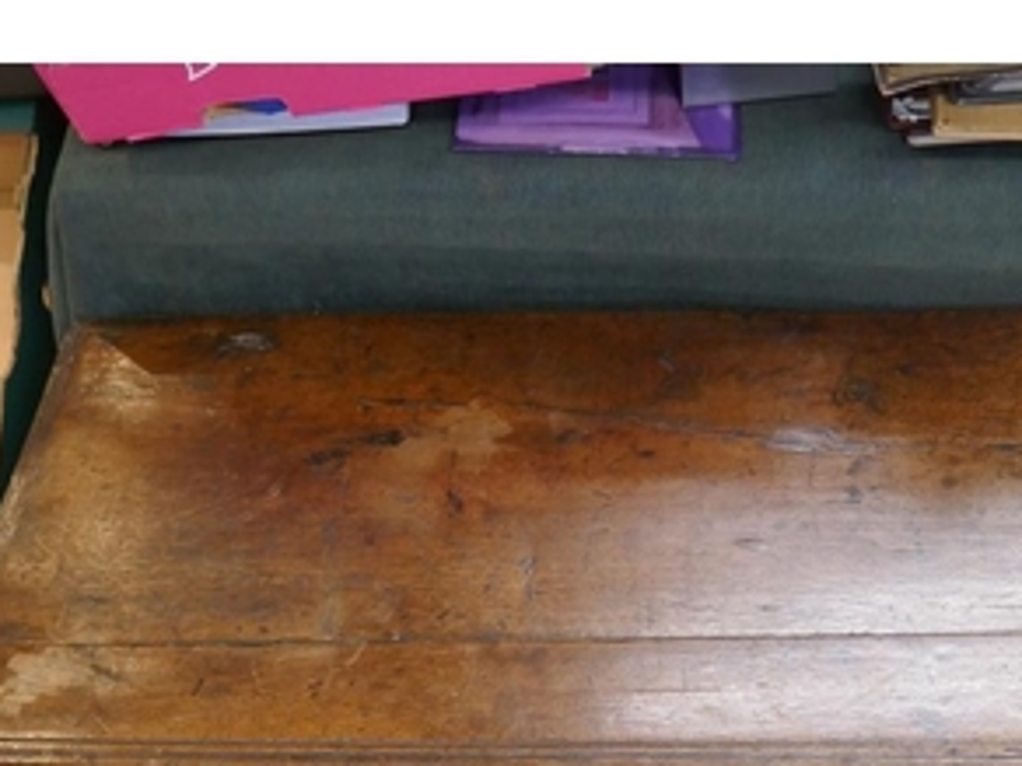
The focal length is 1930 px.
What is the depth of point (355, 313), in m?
1.73
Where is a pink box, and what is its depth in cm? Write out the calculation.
Location: (260, 85)
Opposite edges: (57, 99), (589, 71)
Apparent span = √((589 - 57)² + (99 - 71)²) = 533 px
Actual span ≈ 43.6 cm
Distance from the camera = focal length · actual span / apparent span = 1930 · 43.6 / 533 = 157.9 cm
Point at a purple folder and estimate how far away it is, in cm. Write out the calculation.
Location: (600, 117)
Opposite edges: (460, 117), (736, 117)
Apparent span = 736 - 460 = 276 px
Actual span ≈ 23.4 cm
Distance from the camera = focal length · actual span / apparent span = 1930 · 23.4 / 276 = 163.6 cm
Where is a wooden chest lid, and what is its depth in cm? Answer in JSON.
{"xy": [733, 543], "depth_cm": 158.1}
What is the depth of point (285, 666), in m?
1.52
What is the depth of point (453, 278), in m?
1.70
